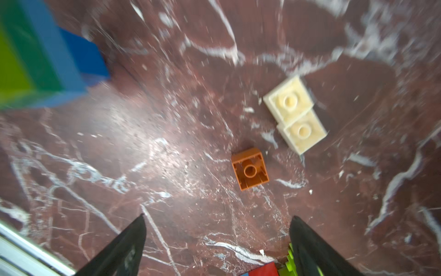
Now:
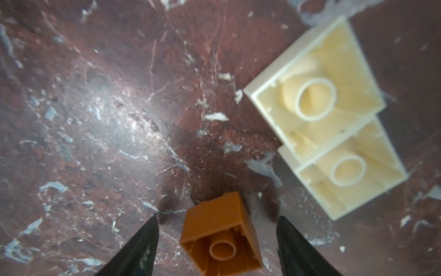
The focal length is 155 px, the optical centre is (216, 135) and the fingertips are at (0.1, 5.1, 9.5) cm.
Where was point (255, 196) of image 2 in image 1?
[264, 153]
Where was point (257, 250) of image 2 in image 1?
[266, 172]
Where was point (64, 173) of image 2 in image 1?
[169, 134]
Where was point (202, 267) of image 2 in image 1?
[239, 180]
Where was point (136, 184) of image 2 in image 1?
[204, 142]
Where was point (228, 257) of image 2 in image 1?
[252, 176]
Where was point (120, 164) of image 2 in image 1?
[199, 130]
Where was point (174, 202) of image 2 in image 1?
[222, 154]
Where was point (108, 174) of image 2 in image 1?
[192, 135]
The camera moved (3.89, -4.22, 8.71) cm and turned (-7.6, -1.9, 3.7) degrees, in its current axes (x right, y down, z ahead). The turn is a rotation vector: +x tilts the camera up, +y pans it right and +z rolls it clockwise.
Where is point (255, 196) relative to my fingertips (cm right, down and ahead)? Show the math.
Same point in image 1: (264, 153)
Lens distortion: small
Without the rotation = (264, 153) rotated by (7.6, 1.9, -3.7) degrees = (270, 129)
Disparity in y = 129 - 196 = -67 px
Pixels from centre = 129 - 135 = -6 px
Depth = (focal length · move down - pixels from centre · move ahead) / disparity = (155 · (-4.22) - (-6) · 8.71) / (-67) = (-654.1 - (-52.26)) / (-67) = -601.84 / (-67) = 9.0 cm
Right of the camera ≈ 2.2 cm
Down from the camera ≈ 3.3 cm
From the fingertips = (right, down, depth) - fingertips = (2.2, 3.3, 9.0) - (0.1, 5.1, 9.5) = (2.1, -1.8, -0.5) cm
Between the fingers? no
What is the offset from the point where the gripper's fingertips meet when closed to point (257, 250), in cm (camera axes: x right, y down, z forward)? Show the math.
Same point in image 1: (266, 172)
Lens distortion: small
Without the rotation = (266, 172) rotated by (7.6, 1.9, -3.7) degrees = (272, 148)
Disparity in y = 148 - 250 = -102 px
Pixels from centre = 148 - 135 = 13 px
Depth = (focal length · move down - pixels from centre · move ahead) / disparity = (155 · (-4.22) - 13 · 8.71) / (-102) = (-654.1 - 113.23) / (-102) = -767.33 / (-102) = 7.5 cm
Right of the camera ≈ 2.0 cm
Down from the camera ≈ 5.2 cm
From the fingertips = (right, down, depth) - fingertips = (2.0, 5.2, 7.5) - (0.1, 5.1, 9.5) = (1.9, 0.1, -2.0) cm
Between the fingers? yes
